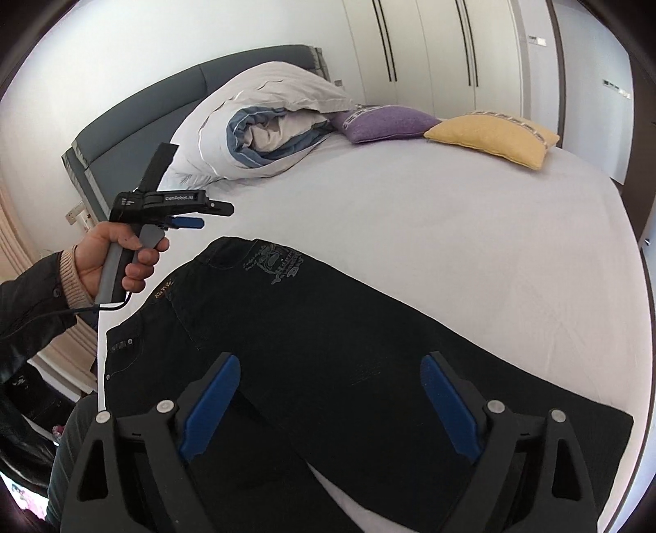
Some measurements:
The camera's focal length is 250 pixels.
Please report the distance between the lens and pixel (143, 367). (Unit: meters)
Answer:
0.296m
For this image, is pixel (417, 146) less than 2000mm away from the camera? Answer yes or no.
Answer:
yes
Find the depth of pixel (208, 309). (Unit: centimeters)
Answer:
35.8cm
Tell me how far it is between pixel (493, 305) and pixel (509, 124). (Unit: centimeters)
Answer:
70.2cm
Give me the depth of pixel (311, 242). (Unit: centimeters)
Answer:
43.8cm
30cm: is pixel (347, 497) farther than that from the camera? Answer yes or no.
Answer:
no
